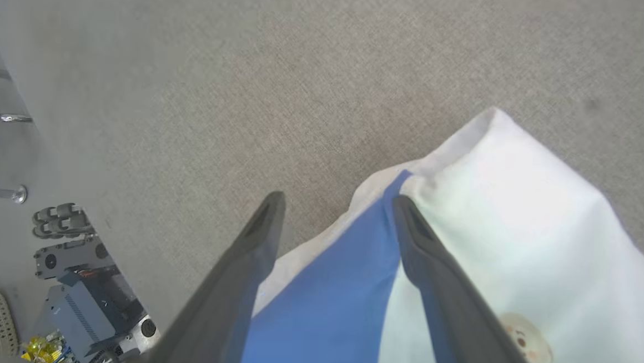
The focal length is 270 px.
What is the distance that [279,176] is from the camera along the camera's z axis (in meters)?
0.179

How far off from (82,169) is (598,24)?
0.390 meters

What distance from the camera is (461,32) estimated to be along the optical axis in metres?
0.165

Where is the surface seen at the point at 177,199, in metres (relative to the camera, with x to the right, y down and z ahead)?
(-0.107, 0.013, 0.205)

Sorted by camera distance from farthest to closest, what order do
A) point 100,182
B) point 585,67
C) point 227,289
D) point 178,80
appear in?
point 100,182, point 178,80, point 585,67, point 227,289

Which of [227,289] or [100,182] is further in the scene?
[100,182]

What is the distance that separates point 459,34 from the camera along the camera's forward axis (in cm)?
16.5

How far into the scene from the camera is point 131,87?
0.211 meters

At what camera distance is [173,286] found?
0.673 ft

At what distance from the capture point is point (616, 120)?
0.146 m

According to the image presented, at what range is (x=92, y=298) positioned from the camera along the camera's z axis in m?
0.499

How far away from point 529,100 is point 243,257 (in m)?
0.176

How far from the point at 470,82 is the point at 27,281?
1.318 meters

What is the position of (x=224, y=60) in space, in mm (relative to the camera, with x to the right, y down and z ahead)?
(-68, -85, 191)

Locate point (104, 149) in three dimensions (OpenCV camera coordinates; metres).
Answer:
(-0.177, -0.026, 0.221)

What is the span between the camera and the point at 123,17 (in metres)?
0.215

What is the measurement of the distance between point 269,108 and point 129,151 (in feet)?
0.406

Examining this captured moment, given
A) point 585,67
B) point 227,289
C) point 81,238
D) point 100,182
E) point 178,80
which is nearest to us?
point 227,289

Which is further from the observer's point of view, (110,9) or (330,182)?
(110,9)

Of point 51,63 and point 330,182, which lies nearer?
point 330,182

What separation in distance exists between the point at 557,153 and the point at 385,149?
0.096 meters

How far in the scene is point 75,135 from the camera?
23.0cm

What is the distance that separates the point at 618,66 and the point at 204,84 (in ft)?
0.867
